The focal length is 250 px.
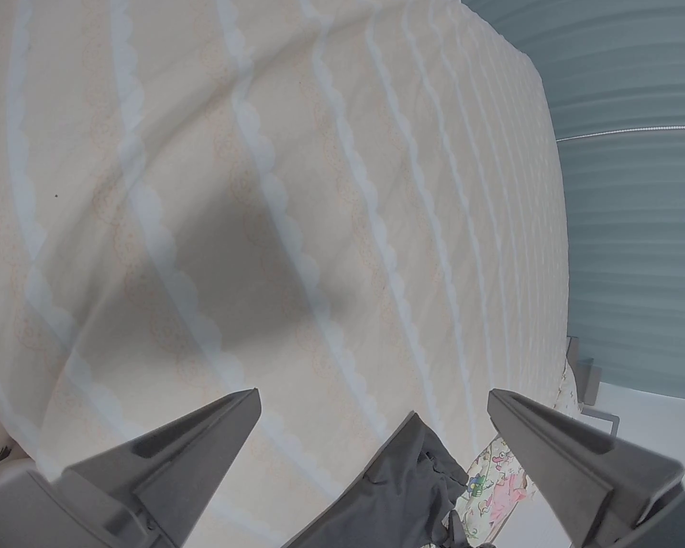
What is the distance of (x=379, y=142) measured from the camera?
7.96 inches

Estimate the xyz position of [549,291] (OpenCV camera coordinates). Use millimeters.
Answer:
(649, 54, 621)

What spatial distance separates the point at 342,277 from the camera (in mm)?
191

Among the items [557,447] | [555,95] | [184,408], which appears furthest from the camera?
[555,95]

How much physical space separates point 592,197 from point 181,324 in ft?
5.295

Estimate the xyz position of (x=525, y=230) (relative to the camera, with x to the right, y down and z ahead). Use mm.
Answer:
(382, -93, 435)

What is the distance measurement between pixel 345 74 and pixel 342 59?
16mm

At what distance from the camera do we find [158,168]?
0.115 meters

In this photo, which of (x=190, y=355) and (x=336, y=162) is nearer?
(x=190, y=355)

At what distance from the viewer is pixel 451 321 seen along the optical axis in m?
0.282

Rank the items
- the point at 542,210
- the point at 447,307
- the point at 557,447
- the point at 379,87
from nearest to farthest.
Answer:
1. the point at 557,447
2. the point at 379,87
3. the point at 447,307
4. the point at 542,210

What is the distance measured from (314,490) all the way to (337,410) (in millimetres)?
88

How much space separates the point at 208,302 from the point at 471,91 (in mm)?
436

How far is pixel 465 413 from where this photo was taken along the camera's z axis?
33.5 centimetres

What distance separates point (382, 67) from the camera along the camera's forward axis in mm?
199

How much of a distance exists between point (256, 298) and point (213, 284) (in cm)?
2.8

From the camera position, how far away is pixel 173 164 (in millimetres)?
120

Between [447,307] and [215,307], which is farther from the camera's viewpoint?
[447,307]

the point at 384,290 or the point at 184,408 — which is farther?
the point at 384,290

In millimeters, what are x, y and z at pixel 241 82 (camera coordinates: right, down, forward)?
(-69, -124, 133)

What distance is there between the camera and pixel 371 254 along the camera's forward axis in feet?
0.672

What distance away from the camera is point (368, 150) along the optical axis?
196 millimetres

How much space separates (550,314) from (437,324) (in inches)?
27.81
